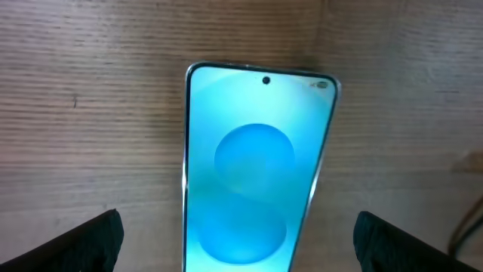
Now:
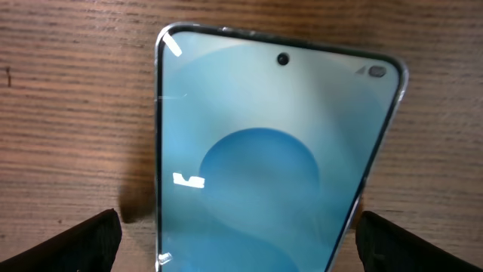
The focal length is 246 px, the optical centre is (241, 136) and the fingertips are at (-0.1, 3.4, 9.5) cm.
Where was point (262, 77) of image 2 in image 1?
[254, 92]
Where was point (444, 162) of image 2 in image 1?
[370, 138]
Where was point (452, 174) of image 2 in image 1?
[375, 145]
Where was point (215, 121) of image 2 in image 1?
[224, 122]
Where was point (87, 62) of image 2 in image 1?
[132, 87]
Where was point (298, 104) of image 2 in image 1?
[277, 107]
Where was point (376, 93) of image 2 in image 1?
[322, 98]
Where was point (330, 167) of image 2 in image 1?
[299, 146]
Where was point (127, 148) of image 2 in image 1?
[159, 145]
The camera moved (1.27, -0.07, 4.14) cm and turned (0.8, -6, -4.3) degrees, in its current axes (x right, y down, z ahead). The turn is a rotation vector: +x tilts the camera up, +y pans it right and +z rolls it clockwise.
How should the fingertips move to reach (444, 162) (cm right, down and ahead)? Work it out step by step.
Same point in image 1: (370, 138)
Lens distortion: small
With the camera's turn undone = (370, 138) rotated by (-0.8, 6, 4.3) degrees = (404, 153)
Disparity in x = 404 − 444 = -40 px
Pixels from centre = 404 − 241 = 163 px
Depth = (focal length × move right − pixels from centre × move ahead) / disparity = (246 × 1.27 − 163 × 4.14) / (-40) = (312.42 − 674.82) / (-40) = -362.4 / (-40) = 9.1 cm
Right of the camera = (x − centre x) × depth / focal length = (444 − 241) × 9.1 / 246 = 7.5 cm
Down from the camera = (y − centre y) × depth / focal length = (162 − 136) × 9.1 / 246 = 1.0 cm
Offset = (right, down, depth) − fingertips = (7.5, 1.0, 9.1) − (-0.1, 3.4, 9.5) = (7.6, -2.4, -0.4) cm
Would the fingertips close on that exact spot? no
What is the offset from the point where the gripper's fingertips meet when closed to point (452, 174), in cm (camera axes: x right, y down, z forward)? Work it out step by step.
Same point in image 1: (375, 145)
Lens distortion: small
With the camera's turn undone = (375, 145) rotated by (-0.8, 6, 4.3) degrees = (409, 161)
Disparity in x = 409 − 452 = -43 px
Pixels from centre = 409 − 241 = 168 px
Depth = (focal length × move right − pixels from centre × move ahead) / disparity = (246 × 1.27 − 168 × 4.14) / (-43) = (312.42 − 695.52) / (-43) = -383.1 / (-43) = 8.9 cm
Right of the camera = (x − centre x) × depth / focal length = (452 − 241) × 8.9 / 246 = 7.6 cm
Down from the camera = (y − centre y) × depth / focal length = (174 − 136) × 8.9 / 246 = 1.4 cm
Offset = (right, down, depth) − fingertips = (7.6, 1.4, 8.9) − (-0.1, 3.4, 9.5) = (7.7, -2.0, -0.6) cm
Would the fingertips close on that exact spot? no
